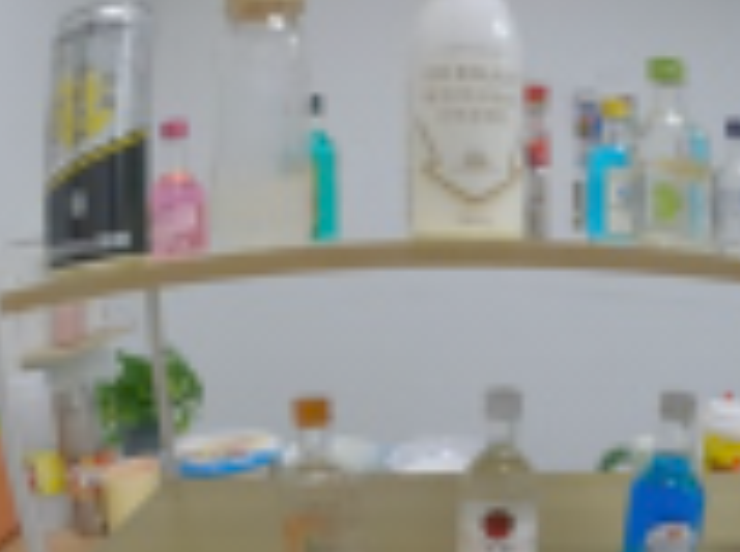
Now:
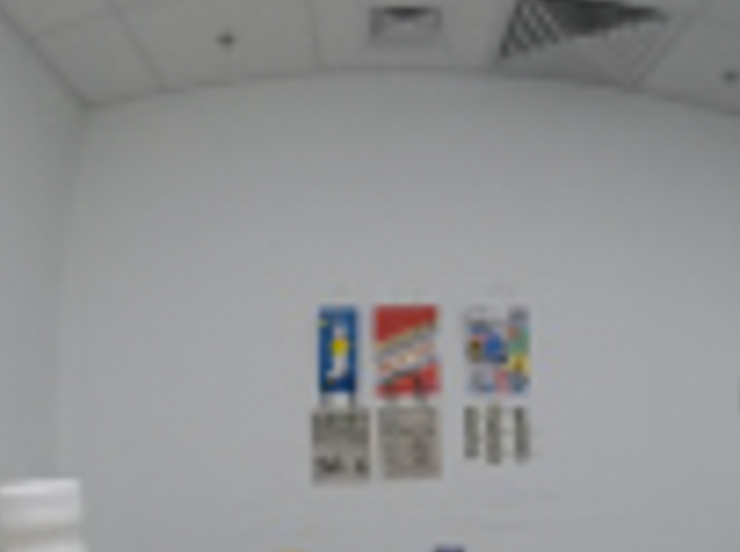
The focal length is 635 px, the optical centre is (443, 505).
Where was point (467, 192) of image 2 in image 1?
out of view
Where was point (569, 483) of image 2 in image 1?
hidden
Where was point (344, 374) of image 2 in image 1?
hidden
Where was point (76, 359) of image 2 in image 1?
hidden
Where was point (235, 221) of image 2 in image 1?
[340, 5]
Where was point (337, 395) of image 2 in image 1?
hidden
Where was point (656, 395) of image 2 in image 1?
out of view
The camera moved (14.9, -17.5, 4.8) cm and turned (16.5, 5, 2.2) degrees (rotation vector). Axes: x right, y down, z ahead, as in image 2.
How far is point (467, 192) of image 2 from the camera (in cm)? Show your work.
Same point in image 1: out of view, so can't triangulate
Depth by eye ≈ 196.8 cm
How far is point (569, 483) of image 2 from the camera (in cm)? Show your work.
Same point in image 1: hidden, so can't triangulate
Depth by eye ≈ 210.4 cm
